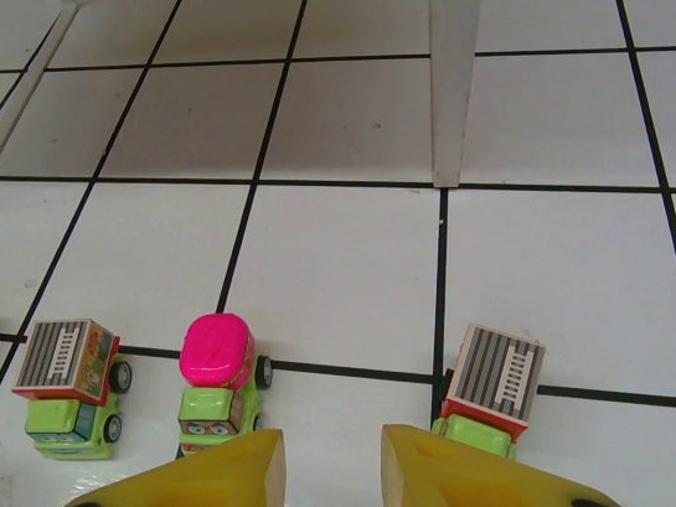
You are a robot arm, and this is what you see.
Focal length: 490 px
Q: depth from camera for the magenta-topped truck at 220,377
Answer in m. Return JSON.
A: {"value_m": 0.174}
Q: Report the point-to-point distance between the spot at pixel 653,296 and the magenta-topped truck at 220,377. Answer in m. Return JSON.
A: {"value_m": 0.178}
Q: From the camera, how far is the spot at pixel 101,425? Answer in m. Return JSON.
A: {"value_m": 0.188}
